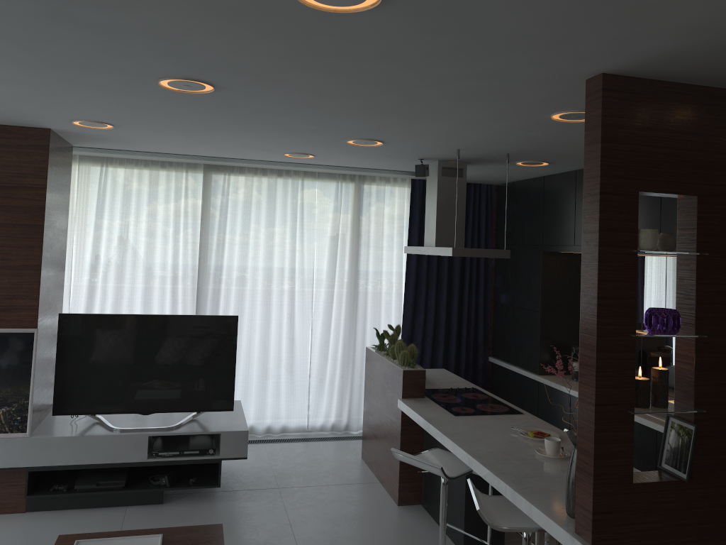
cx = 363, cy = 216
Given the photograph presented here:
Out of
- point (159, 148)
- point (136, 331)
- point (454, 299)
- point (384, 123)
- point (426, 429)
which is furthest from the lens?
point (454, 299)

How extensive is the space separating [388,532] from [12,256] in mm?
3067

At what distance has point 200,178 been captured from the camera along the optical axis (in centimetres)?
596

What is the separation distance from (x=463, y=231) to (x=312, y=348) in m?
2.08

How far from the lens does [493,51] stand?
223 cm

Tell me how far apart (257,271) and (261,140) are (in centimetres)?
199

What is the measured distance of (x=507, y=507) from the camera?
9.74ft

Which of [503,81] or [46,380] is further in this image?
[46,380]

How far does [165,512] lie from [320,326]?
7.74ft

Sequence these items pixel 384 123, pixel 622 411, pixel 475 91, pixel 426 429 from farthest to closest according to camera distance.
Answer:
1. pixel 426 429
2. pixel 384 123
3. pixel 475 91
4. pixel 622 411

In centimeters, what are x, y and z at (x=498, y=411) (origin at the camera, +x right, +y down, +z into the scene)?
(92, 132, 424)

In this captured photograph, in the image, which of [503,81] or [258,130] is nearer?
[503,81]

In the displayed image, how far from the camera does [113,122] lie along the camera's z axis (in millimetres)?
3924

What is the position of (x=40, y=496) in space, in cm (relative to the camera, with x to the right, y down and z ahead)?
(-211, 183, 410)

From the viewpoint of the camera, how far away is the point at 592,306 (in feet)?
7.91

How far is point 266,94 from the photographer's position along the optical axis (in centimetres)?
302

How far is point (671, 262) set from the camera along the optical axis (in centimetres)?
476

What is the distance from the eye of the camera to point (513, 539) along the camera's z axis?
4.03 metres

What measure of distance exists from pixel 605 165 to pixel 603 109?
0.22m

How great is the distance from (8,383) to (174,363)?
1055mm

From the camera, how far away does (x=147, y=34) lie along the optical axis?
2.20 metres

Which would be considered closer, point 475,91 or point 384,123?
point 475,91

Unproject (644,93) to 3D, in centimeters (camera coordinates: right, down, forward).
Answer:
(111, -49, 247)
